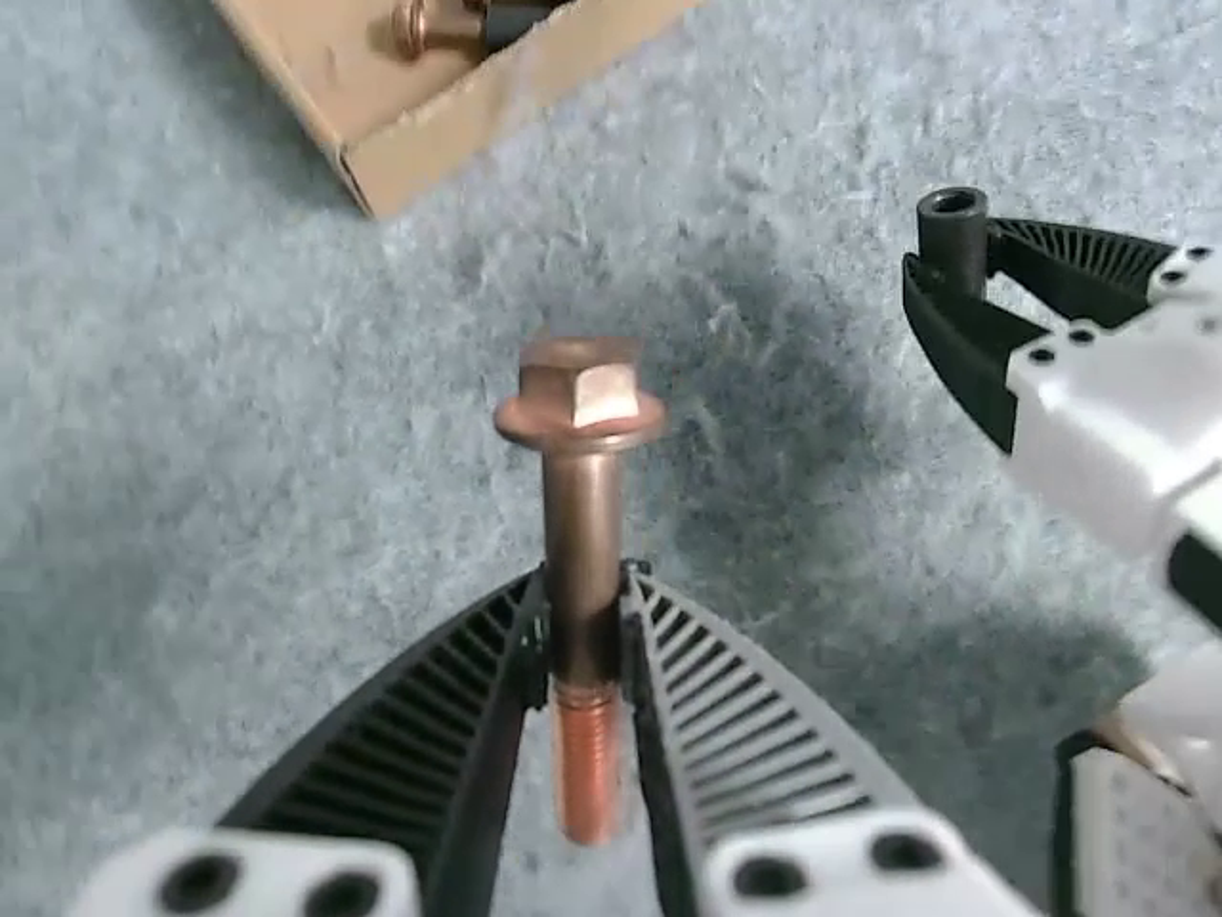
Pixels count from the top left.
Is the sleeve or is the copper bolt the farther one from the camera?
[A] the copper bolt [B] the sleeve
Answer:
B
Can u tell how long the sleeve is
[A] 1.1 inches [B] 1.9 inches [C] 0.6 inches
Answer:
A
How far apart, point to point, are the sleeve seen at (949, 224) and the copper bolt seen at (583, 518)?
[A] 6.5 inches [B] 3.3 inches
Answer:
A
